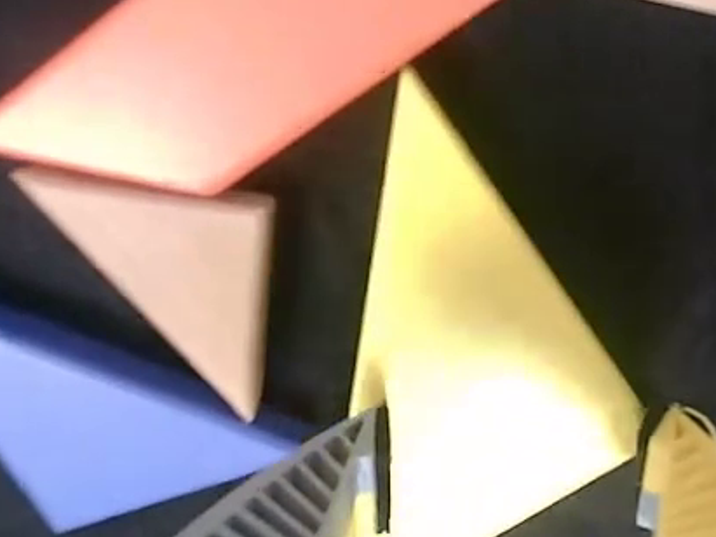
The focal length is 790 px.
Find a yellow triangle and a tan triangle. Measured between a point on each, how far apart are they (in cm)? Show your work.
Yellow triangle: pixel (476, 342), depth: about 12.3 cm
Tan triangle: pixel (171, 265), depth: about 11.9 cm
Offset in the image plane: about 4.8 cm
Depth offset = 12.3 - 11.9 = 0.4 cm
Straight-line distance = sqrt(offset in the image plane^2 + depth offset^2) = sqrt(4.8^2 + 0.4^2) = 4.8 cm
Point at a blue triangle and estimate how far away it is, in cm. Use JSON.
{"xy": [60, 412], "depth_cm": 12.9}
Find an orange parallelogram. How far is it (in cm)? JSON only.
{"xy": [230, 56], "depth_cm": 10.7}
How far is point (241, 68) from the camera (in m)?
0.108
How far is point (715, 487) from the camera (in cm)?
10.7
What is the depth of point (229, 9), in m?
0.104
